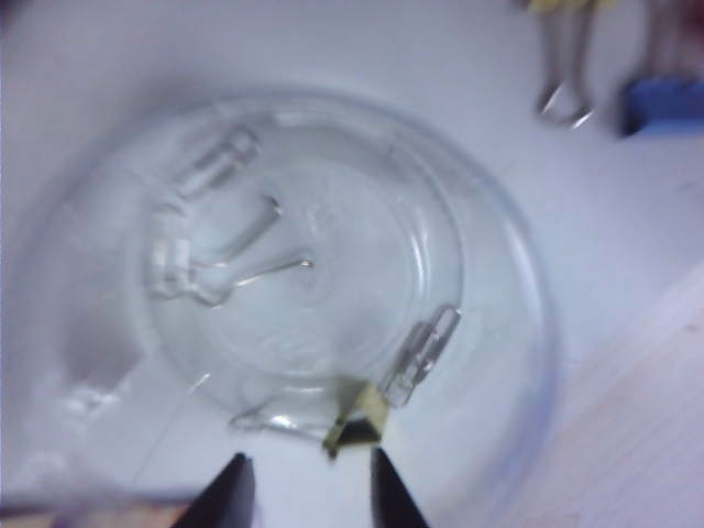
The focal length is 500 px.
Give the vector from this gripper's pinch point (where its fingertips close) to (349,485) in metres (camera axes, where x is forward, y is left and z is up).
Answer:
(0.071, -0.005, -0.035)

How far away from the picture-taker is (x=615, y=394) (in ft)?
0.753

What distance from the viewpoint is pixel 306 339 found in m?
0.154

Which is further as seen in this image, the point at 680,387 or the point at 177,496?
the point at 680,387

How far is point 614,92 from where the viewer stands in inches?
5.74

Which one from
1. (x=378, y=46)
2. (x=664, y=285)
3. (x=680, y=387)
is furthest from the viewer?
(x=680, y=387)

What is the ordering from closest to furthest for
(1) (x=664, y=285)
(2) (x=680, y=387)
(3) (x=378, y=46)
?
(3) (x=378, y=46), (1) (x=664, y=285), (2) (x=680, y=387)

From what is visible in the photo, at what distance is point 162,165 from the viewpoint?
0.141m

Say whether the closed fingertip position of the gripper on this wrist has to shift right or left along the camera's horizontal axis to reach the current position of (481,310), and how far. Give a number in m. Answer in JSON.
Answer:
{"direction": "right", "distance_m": 0.047}

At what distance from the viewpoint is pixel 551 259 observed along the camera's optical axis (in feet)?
0.508

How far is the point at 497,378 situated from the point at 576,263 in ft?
0.145

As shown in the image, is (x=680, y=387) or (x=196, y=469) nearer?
(x=196, y=469)

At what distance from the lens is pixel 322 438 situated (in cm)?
16.2

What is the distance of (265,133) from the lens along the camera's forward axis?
0.463ft

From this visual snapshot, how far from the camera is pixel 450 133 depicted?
14.5 centimetres

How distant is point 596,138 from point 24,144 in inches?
6.39

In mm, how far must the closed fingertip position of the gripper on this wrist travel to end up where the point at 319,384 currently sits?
63

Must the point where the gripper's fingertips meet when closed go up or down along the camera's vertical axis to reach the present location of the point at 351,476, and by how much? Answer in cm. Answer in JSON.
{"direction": "down", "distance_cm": 3.2}

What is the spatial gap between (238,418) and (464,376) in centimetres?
7.3

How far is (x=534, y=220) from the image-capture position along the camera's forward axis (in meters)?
0.152

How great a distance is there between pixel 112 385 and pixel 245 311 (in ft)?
0.152

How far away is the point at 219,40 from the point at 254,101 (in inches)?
0.71

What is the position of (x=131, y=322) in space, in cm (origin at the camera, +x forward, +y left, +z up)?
(14.9, 6.8, -1.7)

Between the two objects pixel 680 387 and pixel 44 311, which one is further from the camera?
pixel 680 387

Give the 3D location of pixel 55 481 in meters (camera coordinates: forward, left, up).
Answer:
(0.157, 0.096, -0.068)

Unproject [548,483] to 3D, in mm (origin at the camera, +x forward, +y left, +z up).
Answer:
(237, -88, -103)

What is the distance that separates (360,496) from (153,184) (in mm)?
119
